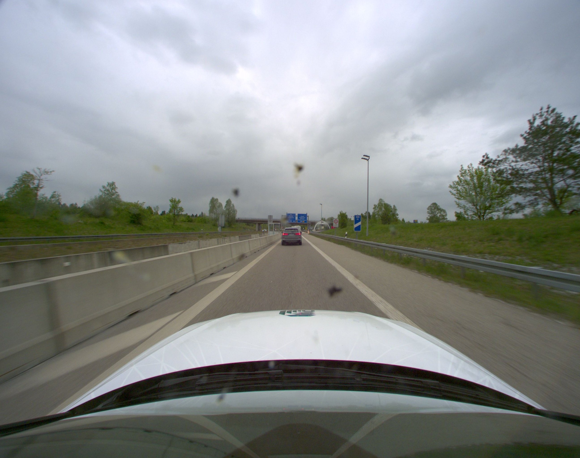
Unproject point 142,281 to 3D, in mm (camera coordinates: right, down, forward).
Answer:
(-3011, 1063, 4310)

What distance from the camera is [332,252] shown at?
14065 millimetres

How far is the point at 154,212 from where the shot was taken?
73915 millimetres

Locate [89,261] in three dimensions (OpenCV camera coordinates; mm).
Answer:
(-6287, 1035, 6660)

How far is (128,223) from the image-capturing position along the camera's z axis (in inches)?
1486

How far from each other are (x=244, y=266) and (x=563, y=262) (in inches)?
448

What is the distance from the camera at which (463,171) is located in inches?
929

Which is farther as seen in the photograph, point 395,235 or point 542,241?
point 395,235

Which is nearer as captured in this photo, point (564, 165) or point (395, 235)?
point (564, 165)

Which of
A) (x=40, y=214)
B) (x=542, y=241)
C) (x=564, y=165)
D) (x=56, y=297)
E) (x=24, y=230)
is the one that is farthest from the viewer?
(x=40, y=214)

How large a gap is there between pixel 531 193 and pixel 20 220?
47.4 metres

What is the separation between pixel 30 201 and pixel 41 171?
6.39 meters

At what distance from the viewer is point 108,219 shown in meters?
36.3

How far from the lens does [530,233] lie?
10.3 meters

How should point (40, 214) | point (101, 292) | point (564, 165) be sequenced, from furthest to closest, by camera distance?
point (40, 214) > point (564, 165) > point (101, 292)

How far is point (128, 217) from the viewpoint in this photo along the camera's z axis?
3863 cm

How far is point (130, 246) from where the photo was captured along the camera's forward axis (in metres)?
9.30

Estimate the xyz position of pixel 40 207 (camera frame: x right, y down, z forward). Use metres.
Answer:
(-32.69, -2.60, 28.02)

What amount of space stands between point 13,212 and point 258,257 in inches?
1366

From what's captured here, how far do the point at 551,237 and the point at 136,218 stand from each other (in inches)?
1941

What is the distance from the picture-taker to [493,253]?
9887 millimetres

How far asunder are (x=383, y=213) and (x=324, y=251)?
47969 millimetres

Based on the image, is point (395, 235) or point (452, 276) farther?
point (395, 235)
